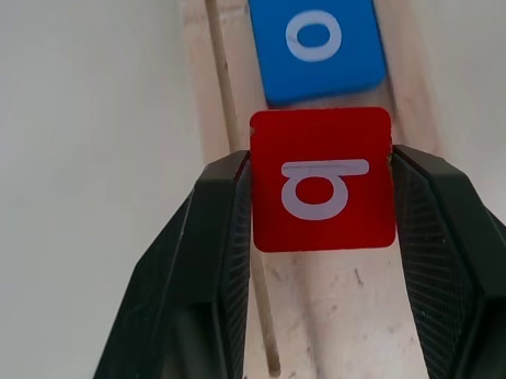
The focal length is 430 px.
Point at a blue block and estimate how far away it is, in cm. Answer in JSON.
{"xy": [317, 29], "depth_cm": 11.1}
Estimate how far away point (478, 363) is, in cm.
6.2
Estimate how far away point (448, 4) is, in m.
0.121
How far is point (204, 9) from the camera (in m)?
0.120
